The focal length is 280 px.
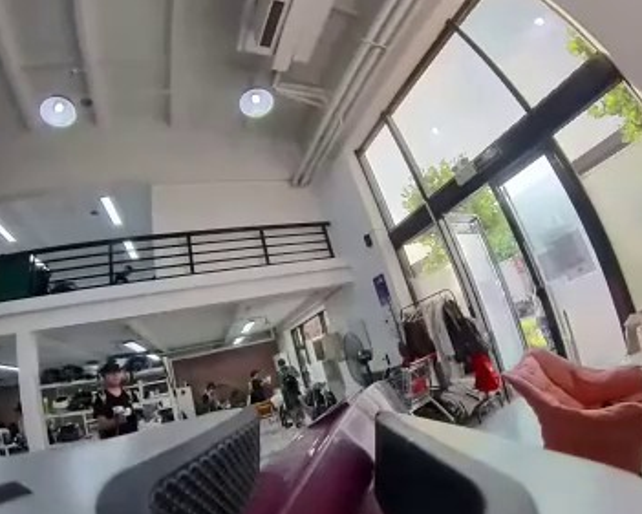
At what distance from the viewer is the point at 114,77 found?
368.4 cm

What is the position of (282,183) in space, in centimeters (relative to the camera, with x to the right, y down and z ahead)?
(-79.1, -152.9, 567.8)

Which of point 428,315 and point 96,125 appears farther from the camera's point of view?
point 96,125

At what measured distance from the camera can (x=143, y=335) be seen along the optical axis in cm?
513.0

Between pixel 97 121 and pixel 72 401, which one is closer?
pixel 72 401

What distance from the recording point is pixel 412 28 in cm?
305.3

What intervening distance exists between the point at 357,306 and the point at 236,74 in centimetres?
463.3

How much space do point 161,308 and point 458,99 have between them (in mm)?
4860

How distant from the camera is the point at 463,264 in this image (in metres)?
3.230

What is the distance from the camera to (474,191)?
299.5 centimetres

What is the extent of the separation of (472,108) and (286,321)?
18.769 ft

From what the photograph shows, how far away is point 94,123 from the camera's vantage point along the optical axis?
433.4 cm

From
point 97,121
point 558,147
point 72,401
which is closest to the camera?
point 558,147

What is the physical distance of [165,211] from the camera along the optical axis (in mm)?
4560

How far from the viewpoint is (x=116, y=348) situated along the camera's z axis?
523.8 cm

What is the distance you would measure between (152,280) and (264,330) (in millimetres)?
3234

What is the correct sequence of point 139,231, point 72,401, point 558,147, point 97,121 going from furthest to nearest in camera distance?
point 139,231 > point 97,121 > point 72,401 > point 558,147

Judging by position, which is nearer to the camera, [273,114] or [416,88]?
[416,88]

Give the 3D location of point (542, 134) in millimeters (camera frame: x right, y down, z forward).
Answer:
(2137, -1222, 2202)

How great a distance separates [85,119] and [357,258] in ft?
19.007

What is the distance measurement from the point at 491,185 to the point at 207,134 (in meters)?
5.225

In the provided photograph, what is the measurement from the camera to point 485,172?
2.825 m

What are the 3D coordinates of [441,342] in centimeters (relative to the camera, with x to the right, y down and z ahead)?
(136.3, 94.9, 289.0)
